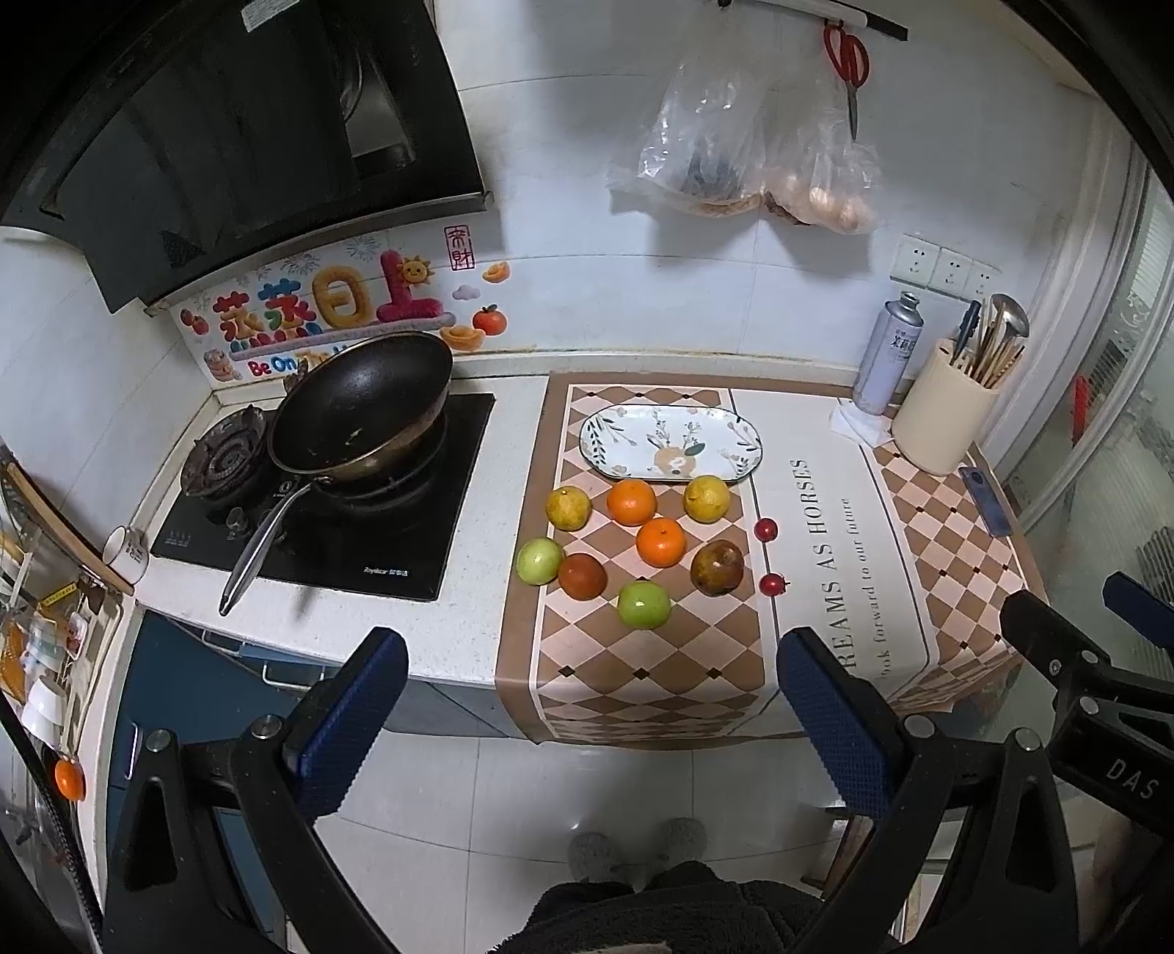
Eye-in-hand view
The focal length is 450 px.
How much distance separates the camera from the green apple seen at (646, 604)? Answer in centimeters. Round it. Roughly 48cm.
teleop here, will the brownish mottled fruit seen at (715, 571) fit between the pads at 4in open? Yep.
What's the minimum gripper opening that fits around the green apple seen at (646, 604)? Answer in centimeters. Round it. Roughly 6cm.
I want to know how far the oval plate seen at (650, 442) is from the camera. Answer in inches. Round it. Roughly 27in.
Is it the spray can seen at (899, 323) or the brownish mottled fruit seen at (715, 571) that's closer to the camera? The brownish mottled fruit.
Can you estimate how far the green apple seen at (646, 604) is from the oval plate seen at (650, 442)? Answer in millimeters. Roughly 286mm.
